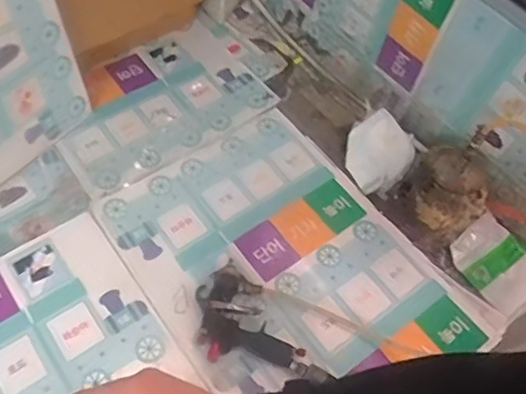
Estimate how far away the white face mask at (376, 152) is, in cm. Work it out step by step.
Edge pixels: (412, 135), (359, 188)
Real size: about 12.8 cm
Size in pixels = sqrt((412 - 359)^2 + (188 - 135)^2) = 75 px
Focal length: about 580 px
Distance from the camera = focal length * real size / size in pixels = 580 * 12.8 / 75 = 99.0 cm
